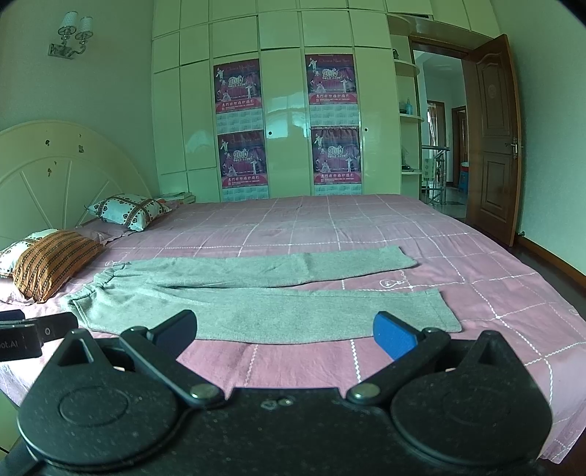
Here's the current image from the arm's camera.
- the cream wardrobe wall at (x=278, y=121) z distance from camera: 2.0 m
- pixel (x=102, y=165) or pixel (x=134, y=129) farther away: Pixel (x=134, y=129)
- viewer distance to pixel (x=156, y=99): 1.9 m
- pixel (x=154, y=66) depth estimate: 1.8 m
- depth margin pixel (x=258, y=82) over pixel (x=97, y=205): 0.7 m
